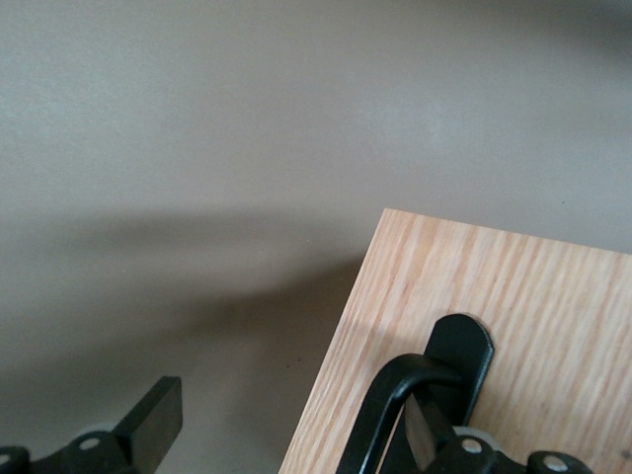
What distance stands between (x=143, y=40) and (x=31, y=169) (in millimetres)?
124

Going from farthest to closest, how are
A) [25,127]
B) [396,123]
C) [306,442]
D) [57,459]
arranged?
[396,123] > [25,127] > [306,442] > [57,459]

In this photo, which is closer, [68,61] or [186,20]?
[68,61]

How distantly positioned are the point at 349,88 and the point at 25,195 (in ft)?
0.93

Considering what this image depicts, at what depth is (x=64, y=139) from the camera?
27.5 cm

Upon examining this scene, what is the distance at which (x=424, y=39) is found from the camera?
0.40 m

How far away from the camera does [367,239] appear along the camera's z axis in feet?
1.36

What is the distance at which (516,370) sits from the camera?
0.14 meters

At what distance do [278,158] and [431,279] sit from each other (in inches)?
8.49

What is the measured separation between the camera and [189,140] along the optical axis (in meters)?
0.31

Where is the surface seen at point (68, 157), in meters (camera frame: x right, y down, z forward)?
(-0.183, -0.062, 0.278)

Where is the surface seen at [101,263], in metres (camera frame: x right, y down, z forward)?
(-0.173, 0.017, 0.302)

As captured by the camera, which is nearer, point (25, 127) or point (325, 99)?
point (25, 127)

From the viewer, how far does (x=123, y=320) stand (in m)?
0.32

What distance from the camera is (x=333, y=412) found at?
7.24 inches

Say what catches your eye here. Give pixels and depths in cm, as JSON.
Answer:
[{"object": "handle", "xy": [395, 405], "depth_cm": 13.9}]

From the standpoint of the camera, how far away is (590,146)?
22.32 inches

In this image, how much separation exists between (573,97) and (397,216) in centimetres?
48.7
